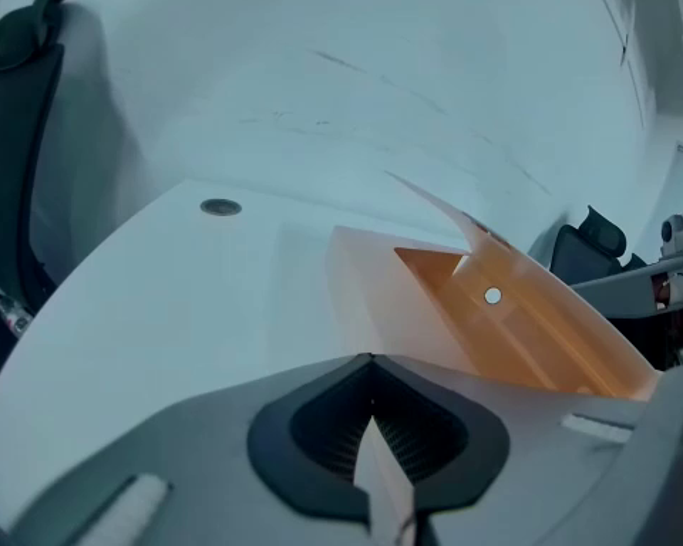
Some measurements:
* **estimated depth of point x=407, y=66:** 32.4 centimeters
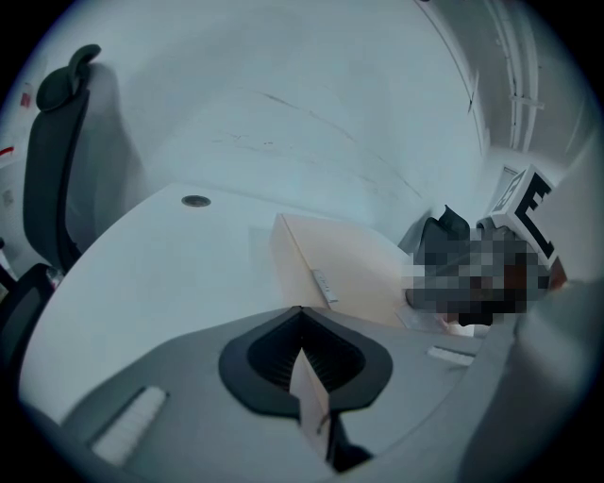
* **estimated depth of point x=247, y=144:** 35.6 centimeters
